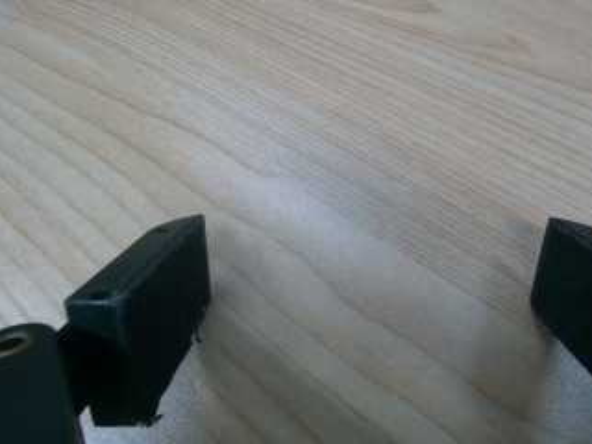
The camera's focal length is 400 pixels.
<question>How much distance separates the camera from point [480, 282]? Answer in a sentence.</question>
<answer>Along the camera's viewing axis, point [480, 282] is 0.099 meters out.</answer>
<question>camera to point [319, 21] distance pls
Answer in a sentence.</question>
<answer>The z-distance from the camera to point [319, 21] is 0.149 meters.</answer>
<question>From where this photo was taken, how far away is point [437, 254]? Answer in a sentence.</question>
<answer>The camera is separated from point [437, 254] by 0.103 meters.</answer>
<question>Point [319, 115] and point [245, 406]: which one is nearer to the camera? Answer in a sentence.</question>
<answer>Between point [319, 115] and point [245, 406], the one closer to the camera is point [245, 406].</answer>
<question>Let me know whether point [420, 254] is farther from the camera than 0.2 meters. Yes or no?</question>
<answer>no</answer>
<question>Distance of point [300, 54] from the lens? Answer in a sentence.</question>
<answer>The estimated depth of point [300, 54] from the camera is 0.141 meters.</answer>
<question>Using depth, how far is point [480, 282] from point [319, 115]? Answer in a sentence.</question>
<answer>Taking depth into account, point [480, 282] and point [319, 115] are 0.070 meters apart.</answer>
